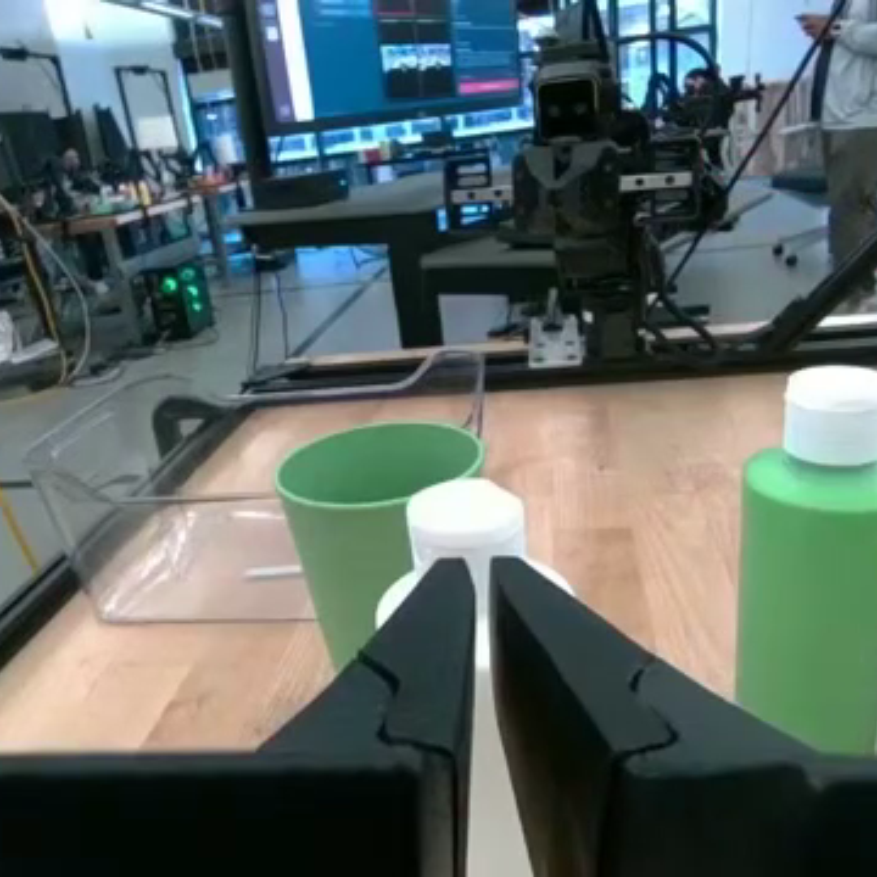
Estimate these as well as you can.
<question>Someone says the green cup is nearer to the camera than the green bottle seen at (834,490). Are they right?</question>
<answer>No.</answer>
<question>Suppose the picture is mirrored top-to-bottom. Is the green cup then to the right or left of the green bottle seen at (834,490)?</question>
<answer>Left.</answer>
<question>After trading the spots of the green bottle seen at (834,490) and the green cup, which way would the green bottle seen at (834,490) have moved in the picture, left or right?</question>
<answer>Left.</answer>
